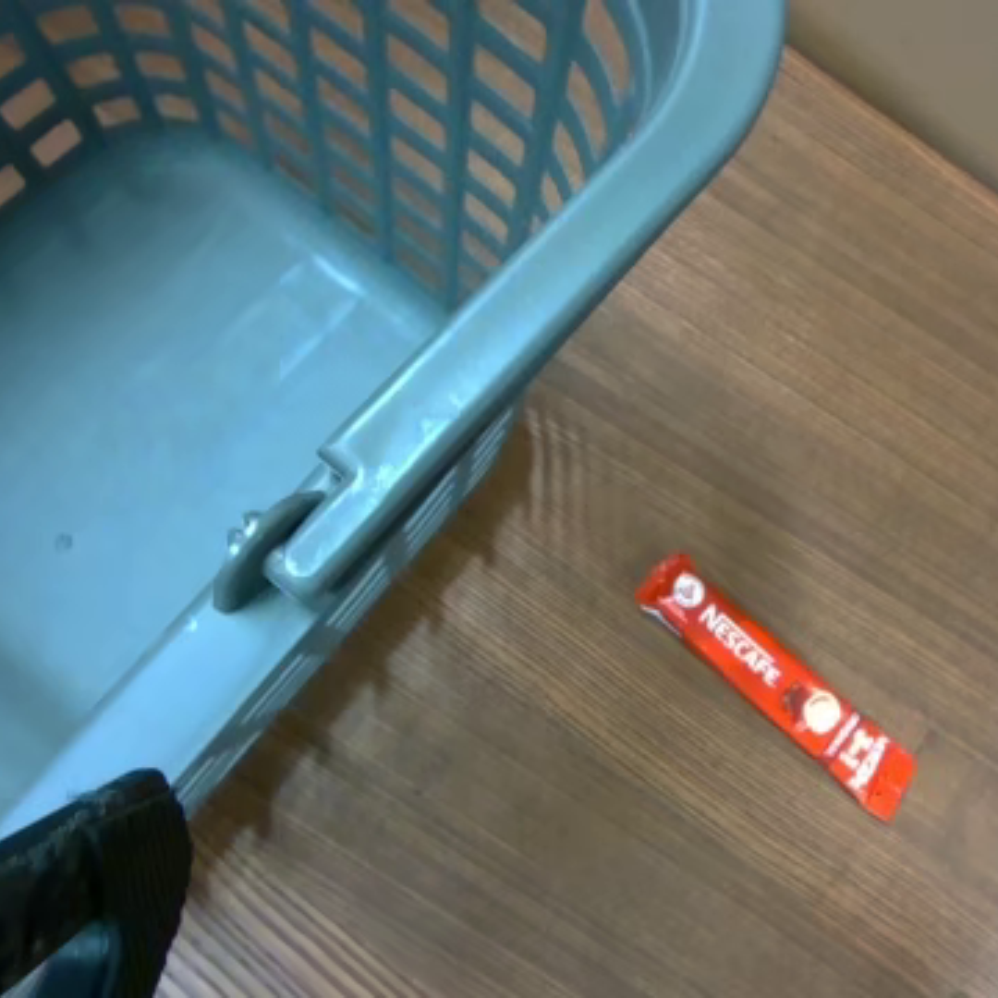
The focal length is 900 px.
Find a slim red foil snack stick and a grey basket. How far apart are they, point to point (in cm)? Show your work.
Slim red foil snack stick: pixel (871, 766), depth ≈ 42.1 cm
Grey basket: pixel (187, 248), depth ≈ 41.7 cm
Offset in the image plane ≈ 40.1 cm
Depth offset = 42.1 - 41.7 = 0.4 cm
Total distance = √(offset in the image plane² + depth offset²) = √(40.1² + 0.4²) = 40.1 cm
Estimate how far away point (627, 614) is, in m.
0.43
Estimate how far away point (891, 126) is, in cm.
52.6
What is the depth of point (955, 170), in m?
0.52
